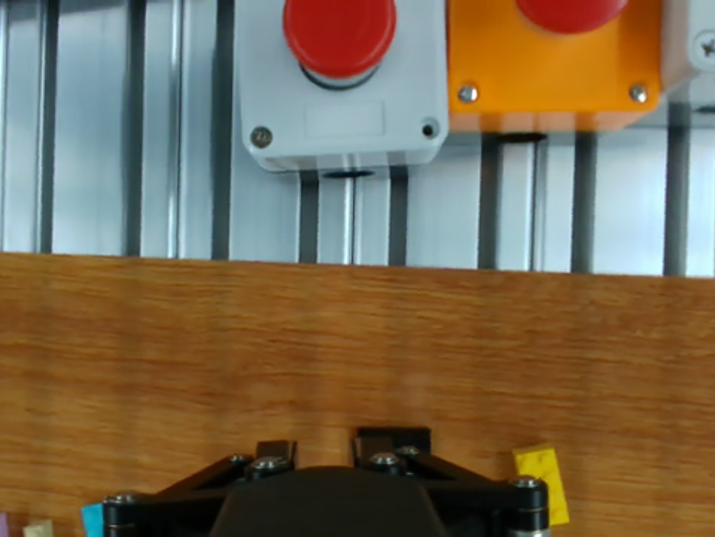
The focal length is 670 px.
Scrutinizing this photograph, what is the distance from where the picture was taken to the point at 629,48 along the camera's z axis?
237mm

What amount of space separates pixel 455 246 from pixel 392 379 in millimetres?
65

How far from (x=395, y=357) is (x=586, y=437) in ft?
0.297

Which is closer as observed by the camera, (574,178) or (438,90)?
(438,90)

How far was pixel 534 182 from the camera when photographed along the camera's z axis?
0.302m

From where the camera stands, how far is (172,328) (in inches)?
11.81

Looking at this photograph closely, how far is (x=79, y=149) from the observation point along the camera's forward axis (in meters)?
0.302

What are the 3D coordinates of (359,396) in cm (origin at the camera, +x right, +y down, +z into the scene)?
(0.1, 5.7, 30.0)

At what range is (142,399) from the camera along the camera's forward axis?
30.0cm

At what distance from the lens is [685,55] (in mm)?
219

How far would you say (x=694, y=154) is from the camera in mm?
302

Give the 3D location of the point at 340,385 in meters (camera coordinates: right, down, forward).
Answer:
(-0.008, 0.052, 0.300)

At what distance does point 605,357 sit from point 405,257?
97mm

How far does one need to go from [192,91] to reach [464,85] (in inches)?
5.10

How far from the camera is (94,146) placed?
30.2cm

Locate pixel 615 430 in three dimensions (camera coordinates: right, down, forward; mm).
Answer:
(113, 71, 300)

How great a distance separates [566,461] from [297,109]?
192 millimetres

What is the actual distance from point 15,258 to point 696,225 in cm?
30.3

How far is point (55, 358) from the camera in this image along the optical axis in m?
0.300

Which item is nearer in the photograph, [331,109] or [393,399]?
[331,109]
